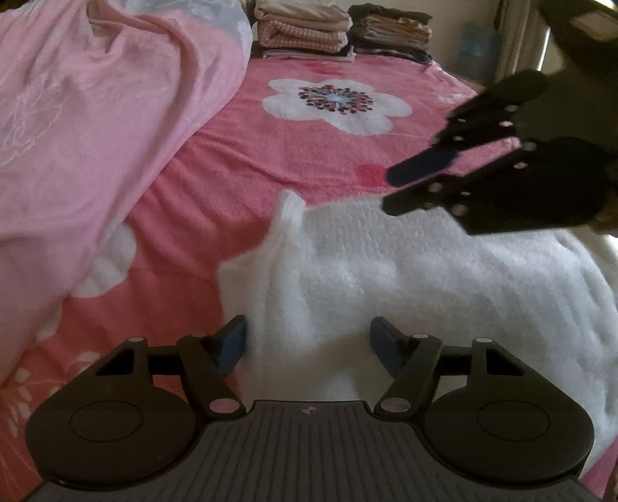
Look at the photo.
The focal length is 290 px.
How far does the camera sit from point column 279, row 144? Measure in millimeters.
324 millimeters
From the camera, how far is the pink flowered bed sheet at column 270, row 154? Measure in millimeters.
308 millimeters
In this picture, how far from the camera is the white fluffy garment at column 425, row 270? Measure in millimeters.
187 millimeters
Which is the far one, point column 279, row 426 or point column 209, row 366?
point column 209, row 366
